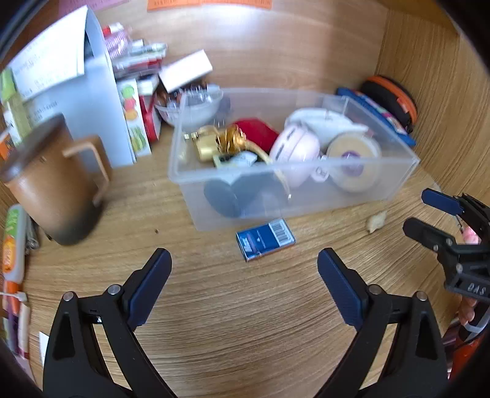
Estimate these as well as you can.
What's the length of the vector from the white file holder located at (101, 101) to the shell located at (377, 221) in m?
Straight line: 0.348m.
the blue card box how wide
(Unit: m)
Probably around 0.026m.
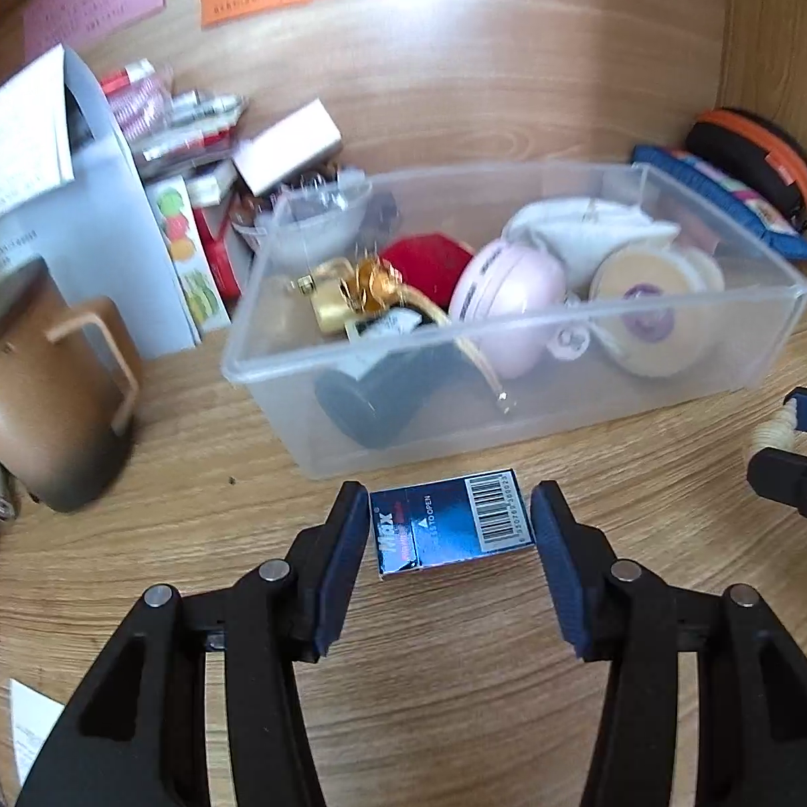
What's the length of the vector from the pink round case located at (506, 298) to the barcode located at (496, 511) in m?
Straight line: 0.088m.
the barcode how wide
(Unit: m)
Probably around 0.015m.
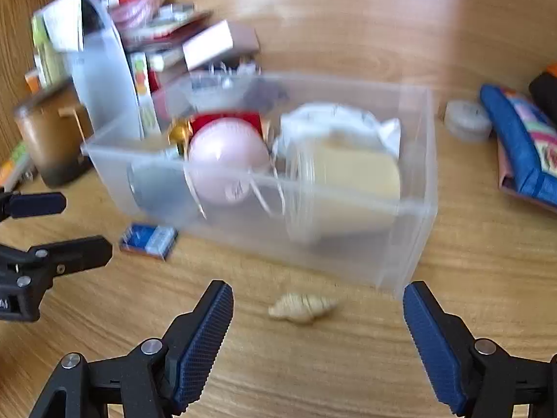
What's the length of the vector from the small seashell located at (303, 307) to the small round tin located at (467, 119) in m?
Straight line: 0.291m.
